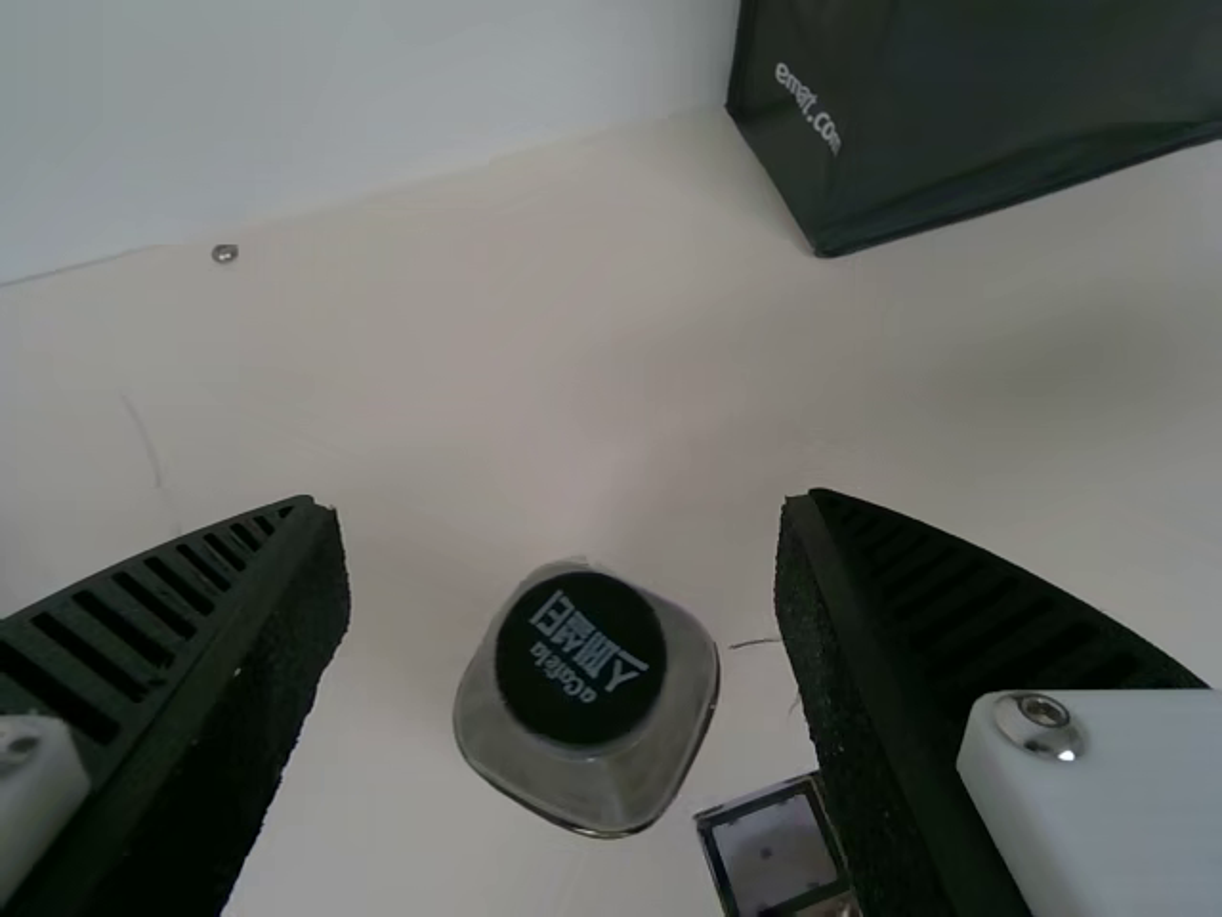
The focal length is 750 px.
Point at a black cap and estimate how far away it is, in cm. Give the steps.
Pixel: (579, 640)
Edge pixels: (580, 572), (580, 744)
Span in pixels = 744 − 572 = 172 px
True span ≈ 3.6 cm
Depth = focal length × true span ÷ span in pixels = 750 × 3.6 ÷ 172 = 15.7 cm
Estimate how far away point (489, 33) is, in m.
0.386
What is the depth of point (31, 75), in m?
0.333
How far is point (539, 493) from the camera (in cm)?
35.9
